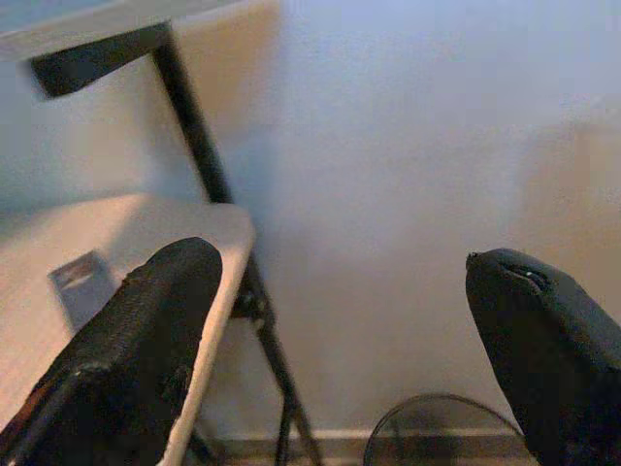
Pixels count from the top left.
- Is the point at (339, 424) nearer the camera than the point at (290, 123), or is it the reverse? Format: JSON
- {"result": "point at (290, 123)"}
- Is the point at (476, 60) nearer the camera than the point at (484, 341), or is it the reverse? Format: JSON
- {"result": "point at (484, 341)"}
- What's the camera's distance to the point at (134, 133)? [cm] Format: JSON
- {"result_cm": 41.2}
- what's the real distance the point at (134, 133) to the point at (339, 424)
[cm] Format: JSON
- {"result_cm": 66.7}
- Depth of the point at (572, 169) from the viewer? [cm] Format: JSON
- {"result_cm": 42.2}
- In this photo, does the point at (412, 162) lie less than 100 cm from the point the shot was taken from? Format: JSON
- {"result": true}
